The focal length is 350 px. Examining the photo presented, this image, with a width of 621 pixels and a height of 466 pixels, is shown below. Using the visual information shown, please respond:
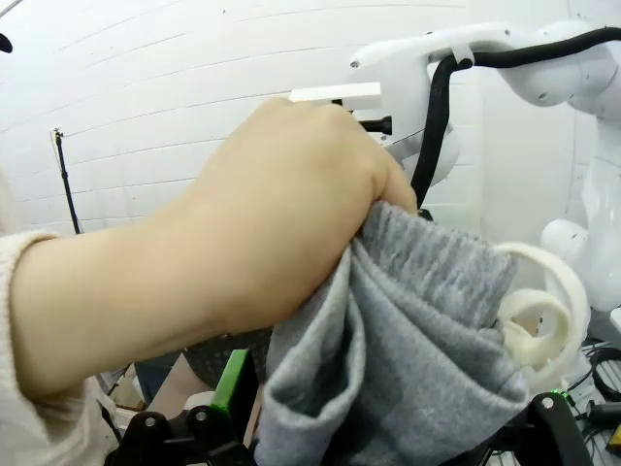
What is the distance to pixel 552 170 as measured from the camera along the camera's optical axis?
4.667 feet

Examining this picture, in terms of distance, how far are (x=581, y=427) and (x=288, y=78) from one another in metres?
1.645

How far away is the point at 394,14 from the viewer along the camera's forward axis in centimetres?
132.3

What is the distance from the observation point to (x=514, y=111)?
1.358m

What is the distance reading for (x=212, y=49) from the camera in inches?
57.80

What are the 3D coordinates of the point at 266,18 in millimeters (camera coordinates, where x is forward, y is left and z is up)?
(1395, 194, 1009)

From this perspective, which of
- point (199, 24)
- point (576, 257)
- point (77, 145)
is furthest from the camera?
point (77, 145)

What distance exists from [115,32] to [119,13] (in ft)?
0.374

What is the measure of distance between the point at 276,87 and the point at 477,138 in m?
0.957

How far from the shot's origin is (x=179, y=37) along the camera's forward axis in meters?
1.455

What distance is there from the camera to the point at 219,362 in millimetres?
566

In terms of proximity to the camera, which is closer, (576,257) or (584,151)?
(576,257)

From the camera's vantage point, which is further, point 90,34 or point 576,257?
point 90,34

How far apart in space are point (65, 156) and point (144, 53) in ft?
2.734

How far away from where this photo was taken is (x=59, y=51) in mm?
1508

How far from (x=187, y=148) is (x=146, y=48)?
0.598m

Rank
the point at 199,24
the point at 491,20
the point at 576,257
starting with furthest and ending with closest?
the point at 199,24 → the point at 491,20 → the point at 576,257

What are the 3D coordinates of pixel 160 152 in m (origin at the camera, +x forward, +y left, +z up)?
(1.675, 0.767, 0.438)

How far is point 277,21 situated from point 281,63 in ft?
0.682

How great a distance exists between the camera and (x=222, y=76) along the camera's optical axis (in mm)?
1511

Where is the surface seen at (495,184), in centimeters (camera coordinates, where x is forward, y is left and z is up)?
(149.6, -89.1, 25.0)

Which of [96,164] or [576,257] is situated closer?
[576,257]

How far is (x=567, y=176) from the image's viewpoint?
4.655 ft
